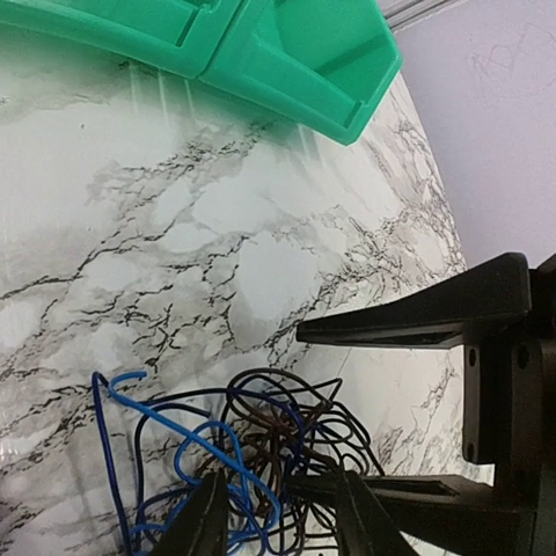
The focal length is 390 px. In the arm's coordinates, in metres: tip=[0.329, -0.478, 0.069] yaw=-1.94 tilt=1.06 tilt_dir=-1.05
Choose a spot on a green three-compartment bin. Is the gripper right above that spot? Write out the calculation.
Green three-compartment bin: at (344, 75)
Going straight down, the gripper lands at: (167, 465)
Gap right in the picture ≈ 0.079 m
Gap up in the picture ≈ 0.218 m
Picture right, in the arm's axes = (cos(yaw), sin(yaw)) = (cos(-1.94), sin(-1.94)) = (-0.361, -0.933)
Picture up, in the arm's axes = (-sin(yaw), cos(yaw)) = (0.933, -0.361)
Move = gap right * picture right + gap up * picture up = 0.079 * (-0.361, -0.933) + 0.218 * (0.933, -0.361) = (0.175, -0.152) m
New position = tip + move = (0.329, -0.478) + (0.175, -0.152) = (0.504, -0.630) m
Distance to move = sqrt(0.175^2 + (-0.152)^2) = 0.232 m
Lined up (within 0.02 m)? 0.232 >= 0.02, so no
